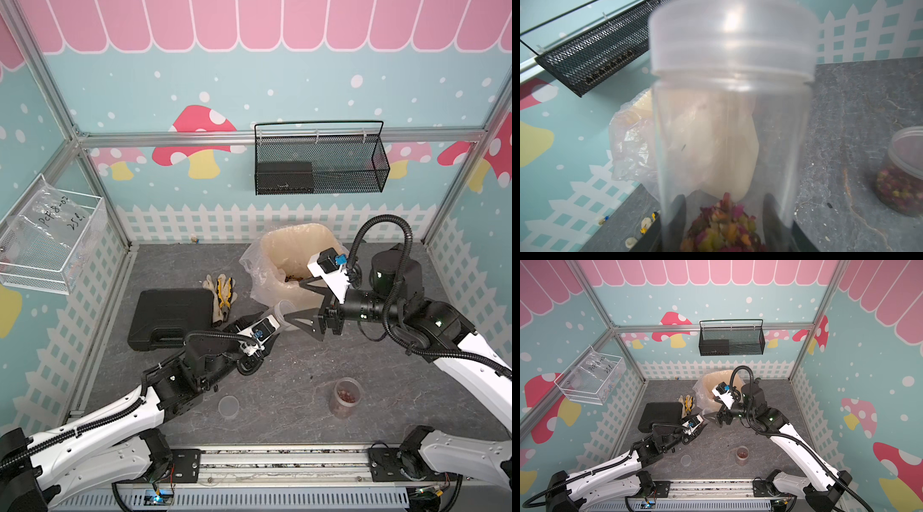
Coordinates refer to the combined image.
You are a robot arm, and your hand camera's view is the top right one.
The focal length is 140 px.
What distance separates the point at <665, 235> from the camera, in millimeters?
Approximately 63 mm.

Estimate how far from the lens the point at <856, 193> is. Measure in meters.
The depth is 0.256 m.

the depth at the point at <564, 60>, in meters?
It's 0.274 m away.

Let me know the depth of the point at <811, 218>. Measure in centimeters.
Somewhere near 25.9 cm.

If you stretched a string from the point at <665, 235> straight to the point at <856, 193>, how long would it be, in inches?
approx 13.3 in

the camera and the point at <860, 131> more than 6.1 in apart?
Yes

